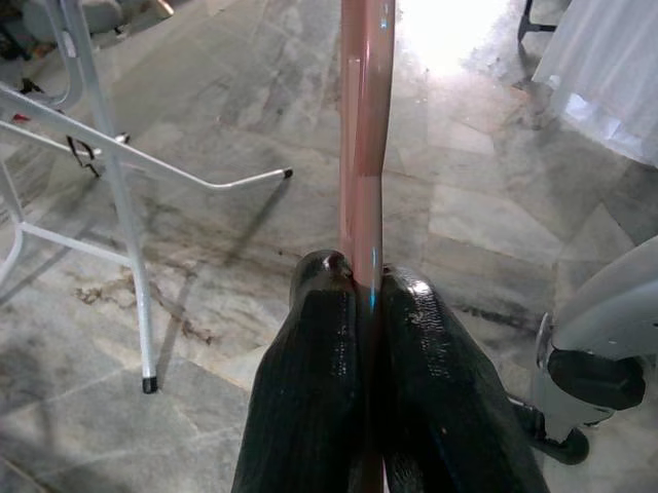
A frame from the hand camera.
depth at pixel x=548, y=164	41.9 inches.
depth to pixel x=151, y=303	38.0 inches.
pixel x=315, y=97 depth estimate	51.5 inches.
